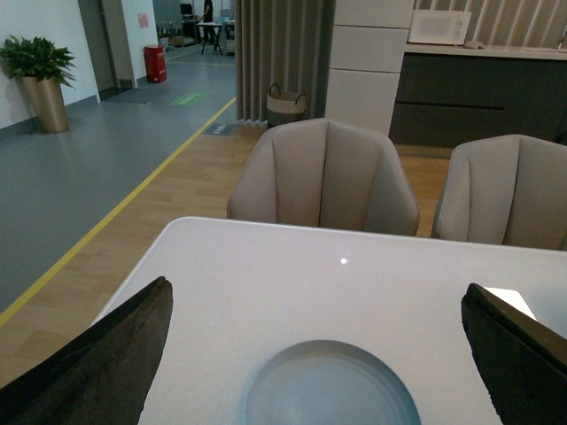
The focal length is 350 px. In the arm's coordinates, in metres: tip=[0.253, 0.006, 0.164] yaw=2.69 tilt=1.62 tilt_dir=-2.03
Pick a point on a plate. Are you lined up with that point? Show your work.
Plate: pixel (328, 390)
Going straight down, the gripper lands: below the picture
Error right in the picture ≈ 0.062 m
Error up in the picture ≈ 0.220 m
Picture right, in the arm's axes = (cos(yaw), sin(yaw)) = (cos(2.69), sin(2.69)) = (-0.900, 0.436)
Picture up, in the arm's axes = (-sin(yaw), cos(yaw)) = (-0.436, -0.900)
Move = error right × picture right + error up × picture up = 0.062 × (-0.900, 0.436) + 0.220 × (-0.436, -0.900) = (-0.152, -0.171) m
Goal = tip + move = (0.253, 0.006) + (-0.152, -0.171) = (0.101, -0.165) m
Length of the move = √((-0.152)² + (-0.171)²) = 0.229 m
Lined up (within 0.02 m)? 0.229 ≥ 0.02, so no
